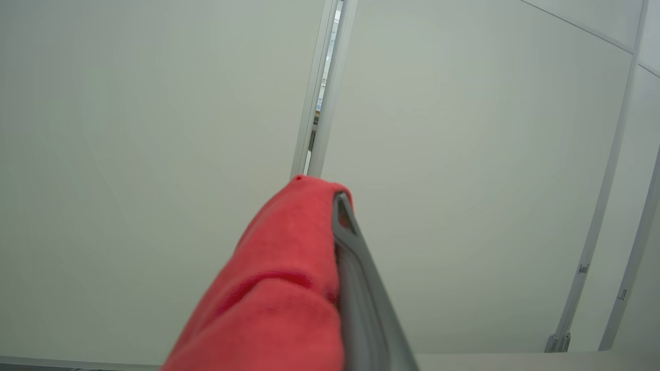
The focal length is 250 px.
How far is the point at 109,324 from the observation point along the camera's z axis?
1.884 ft

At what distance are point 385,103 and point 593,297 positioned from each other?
40.68 inches

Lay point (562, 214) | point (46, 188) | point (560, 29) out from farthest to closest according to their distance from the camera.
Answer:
point (562, 214) > point (560, 29) > point (46, 188)

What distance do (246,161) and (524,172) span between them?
31.93 inches

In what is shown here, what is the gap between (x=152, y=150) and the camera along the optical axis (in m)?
0.545

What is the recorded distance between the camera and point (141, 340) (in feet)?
1.956

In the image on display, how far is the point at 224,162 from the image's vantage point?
0.582m

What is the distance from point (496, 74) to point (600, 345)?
3.309ft

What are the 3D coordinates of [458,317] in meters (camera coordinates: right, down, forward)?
(0.420, 0.427, 0.793)

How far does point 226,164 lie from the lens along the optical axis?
0.584 meters

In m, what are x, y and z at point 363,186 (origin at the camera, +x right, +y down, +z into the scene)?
(0.092, 0.007, 0.658)

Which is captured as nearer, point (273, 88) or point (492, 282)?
point (273, 88)

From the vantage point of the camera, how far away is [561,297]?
2.910 feet

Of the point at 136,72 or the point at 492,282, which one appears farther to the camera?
the point at 492,282

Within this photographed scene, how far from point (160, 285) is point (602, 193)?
1390 mm

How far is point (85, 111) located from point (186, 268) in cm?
40.3

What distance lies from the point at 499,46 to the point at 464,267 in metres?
0.644

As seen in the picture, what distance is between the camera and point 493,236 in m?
0.770

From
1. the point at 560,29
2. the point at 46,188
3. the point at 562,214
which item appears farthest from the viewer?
the point at 562,214

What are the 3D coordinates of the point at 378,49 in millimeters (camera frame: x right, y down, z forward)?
(124, -327, 607)

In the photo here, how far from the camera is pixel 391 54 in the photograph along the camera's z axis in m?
0.616

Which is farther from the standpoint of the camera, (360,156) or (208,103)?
(360,156)

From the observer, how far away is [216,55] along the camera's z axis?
0.545 metres
